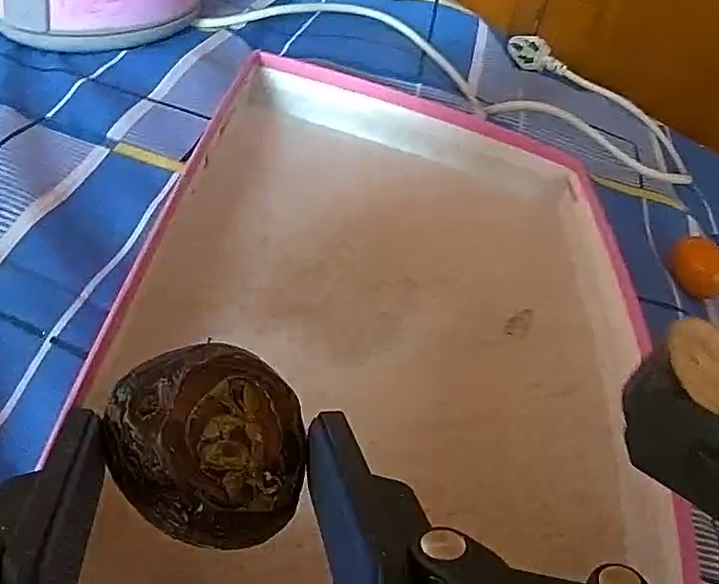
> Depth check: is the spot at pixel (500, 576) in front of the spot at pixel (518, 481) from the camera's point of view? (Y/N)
Y
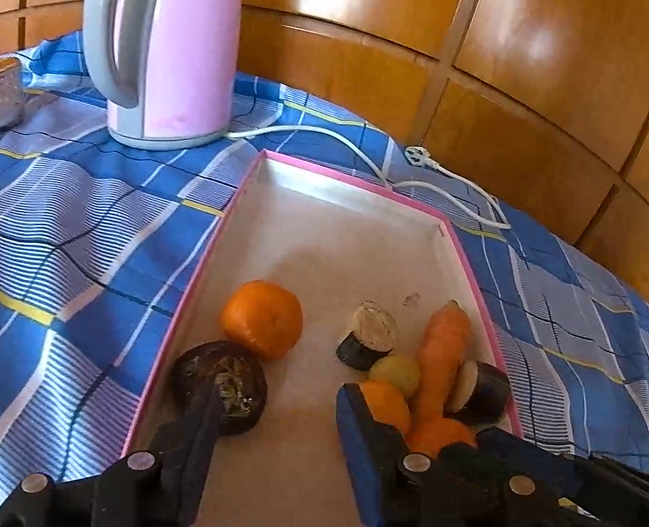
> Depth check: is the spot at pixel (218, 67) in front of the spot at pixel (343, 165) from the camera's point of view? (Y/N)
Y
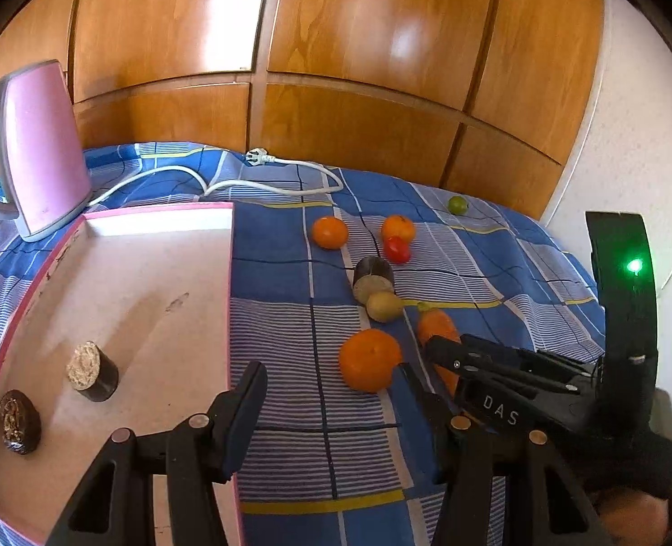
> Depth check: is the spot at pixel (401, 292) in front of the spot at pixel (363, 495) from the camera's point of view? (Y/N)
N
